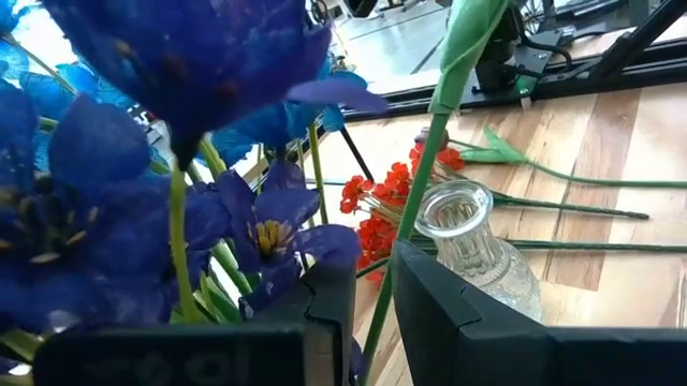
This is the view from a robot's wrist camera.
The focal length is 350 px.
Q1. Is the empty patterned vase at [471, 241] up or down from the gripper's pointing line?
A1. Down

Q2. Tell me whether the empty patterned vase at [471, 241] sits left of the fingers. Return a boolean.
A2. False

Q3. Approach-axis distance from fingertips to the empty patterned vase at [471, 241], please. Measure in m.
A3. 0.087 m

